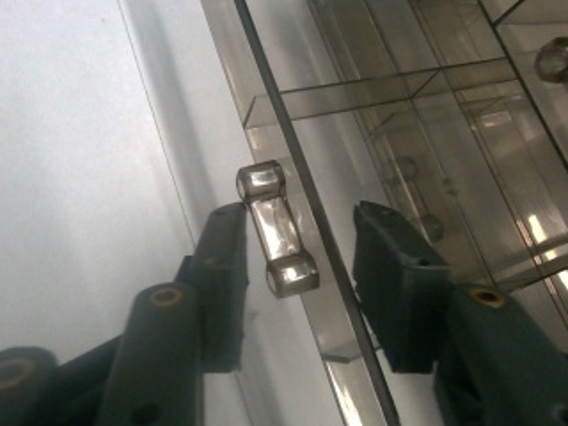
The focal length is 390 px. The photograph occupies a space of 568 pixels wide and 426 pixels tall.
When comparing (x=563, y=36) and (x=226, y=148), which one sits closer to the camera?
(x=563, y=36)

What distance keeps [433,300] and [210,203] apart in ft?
0.299

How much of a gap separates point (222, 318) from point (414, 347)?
38mm

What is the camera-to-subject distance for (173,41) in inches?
6.24

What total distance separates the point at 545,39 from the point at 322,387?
0.125 m

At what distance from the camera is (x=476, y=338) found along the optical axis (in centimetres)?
6.2

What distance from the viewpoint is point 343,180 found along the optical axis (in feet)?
0.542

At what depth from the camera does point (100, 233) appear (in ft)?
0.418

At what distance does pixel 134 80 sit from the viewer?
14.8cm

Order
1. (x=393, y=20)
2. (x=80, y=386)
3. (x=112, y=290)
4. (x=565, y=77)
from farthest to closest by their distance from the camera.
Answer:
(x=393, y=20) → (x=112, y=290) → (x=565, y=77) → (x=80, y=386)

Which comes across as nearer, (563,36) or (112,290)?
(563,36)

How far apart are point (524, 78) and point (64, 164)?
0.146 metres

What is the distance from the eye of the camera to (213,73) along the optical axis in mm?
160

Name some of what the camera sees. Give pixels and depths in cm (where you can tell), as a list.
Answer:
- box [426,134]: 14.2 cm
- clear bar handle [277,233]

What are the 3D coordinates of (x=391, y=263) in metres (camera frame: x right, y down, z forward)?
(0.022, 0.010, 0.079)

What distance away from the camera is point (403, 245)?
8.0cm

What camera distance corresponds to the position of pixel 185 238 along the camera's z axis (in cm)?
13.6

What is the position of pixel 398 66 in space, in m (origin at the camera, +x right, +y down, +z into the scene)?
(0.041, -0.053, 0.140)
